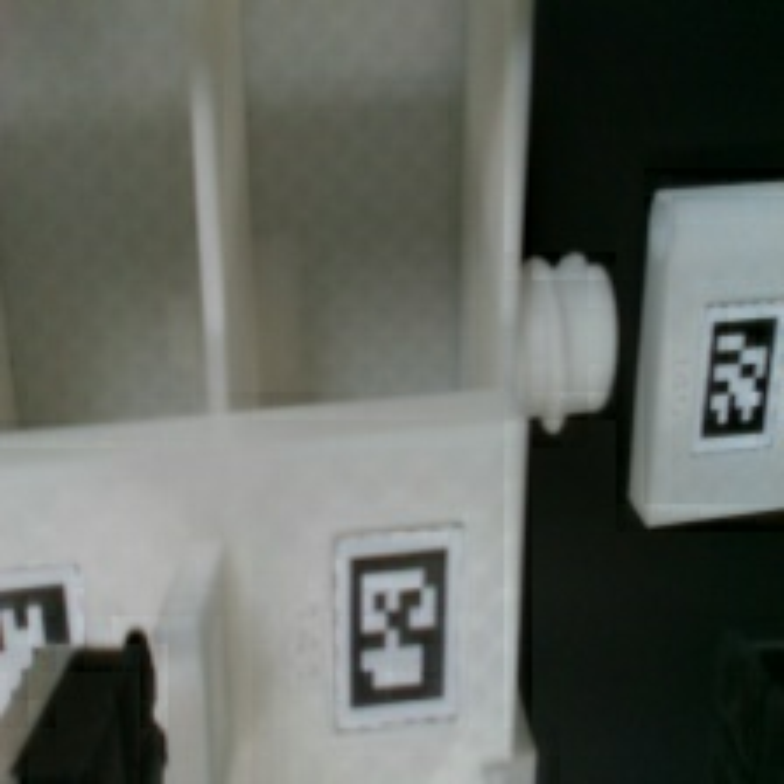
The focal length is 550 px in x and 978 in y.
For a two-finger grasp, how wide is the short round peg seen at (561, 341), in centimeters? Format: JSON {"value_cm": 2.3}
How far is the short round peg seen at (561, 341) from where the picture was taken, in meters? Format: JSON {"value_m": 0.131}
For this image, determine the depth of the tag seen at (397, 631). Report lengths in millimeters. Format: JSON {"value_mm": 127}
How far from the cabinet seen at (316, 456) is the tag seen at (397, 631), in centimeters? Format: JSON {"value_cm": 3.0}
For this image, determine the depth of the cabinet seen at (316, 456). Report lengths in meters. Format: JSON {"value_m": 0.119}
